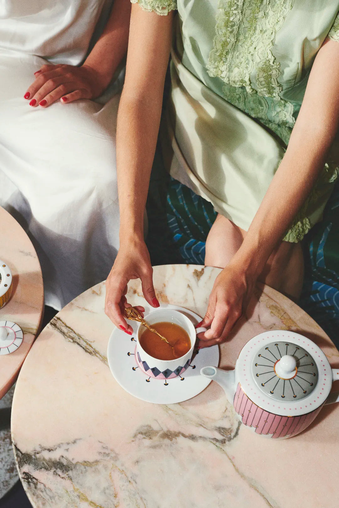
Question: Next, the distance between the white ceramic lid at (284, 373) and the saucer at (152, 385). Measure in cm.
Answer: 20.0 cm

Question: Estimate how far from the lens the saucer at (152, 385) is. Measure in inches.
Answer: 35.8 in

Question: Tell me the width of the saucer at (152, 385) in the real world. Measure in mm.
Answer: 144 mm

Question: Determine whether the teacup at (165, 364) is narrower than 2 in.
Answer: nope

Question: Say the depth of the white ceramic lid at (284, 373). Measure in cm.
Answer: 79.8 cm

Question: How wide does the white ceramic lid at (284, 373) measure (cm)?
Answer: 11.8 cm

